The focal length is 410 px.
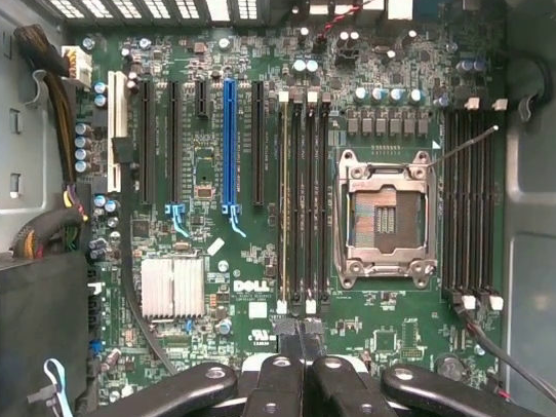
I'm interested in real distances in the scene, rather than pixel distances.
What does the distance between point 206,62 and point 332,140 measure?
11.0 centimetres

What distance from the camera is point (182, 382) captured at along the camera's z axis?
9.5 centimetres

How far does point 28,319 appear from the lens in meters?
0.21

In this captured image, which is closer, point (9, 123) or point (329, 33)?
point (9, 123)

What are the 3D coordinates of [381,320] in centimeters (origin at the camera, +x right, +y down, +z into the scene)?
(7.8, 8.5, 30.7)

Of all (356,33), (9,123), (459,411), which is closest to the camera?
(459,411)

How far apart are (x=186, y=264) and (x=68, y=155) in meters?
0.12

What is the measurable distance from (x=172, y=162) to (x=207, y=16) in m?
0.11

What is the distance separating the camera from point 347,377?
0.330ft

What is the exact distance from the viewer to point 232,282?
30.3 cm

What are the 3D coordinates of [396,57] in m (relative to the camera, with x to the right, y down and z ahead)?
(0.089, -0.113, 0.301)

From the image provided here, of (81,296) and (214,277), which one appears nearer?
(81,296)

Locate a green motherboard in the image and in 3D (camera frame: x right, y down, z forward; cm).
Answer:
[252, 262], at (-1.9, 4.0, 30.2)

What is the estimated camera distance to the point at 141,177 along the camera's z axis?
11.43 inches

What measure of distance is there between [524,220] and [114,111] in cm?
30.2

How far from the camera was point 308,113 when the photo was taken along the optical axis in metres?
0.29

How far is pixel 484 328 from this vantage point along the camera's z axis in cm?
31.1

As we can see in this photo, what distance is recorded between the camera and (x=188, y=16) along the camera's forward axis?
0.28m
